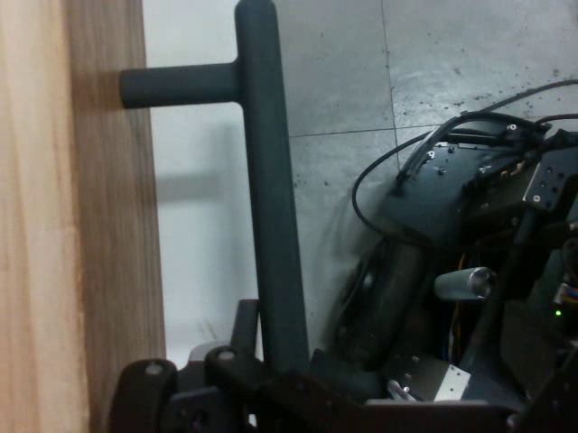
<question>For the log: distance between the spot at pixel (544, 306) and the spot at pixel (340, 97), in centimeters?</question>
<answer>48.0</answer>
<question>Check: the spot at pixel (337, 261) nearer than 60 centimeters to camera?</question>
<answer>No</answer>
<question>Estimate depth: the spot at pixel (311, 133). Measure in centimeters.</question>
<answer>85.5</answer>
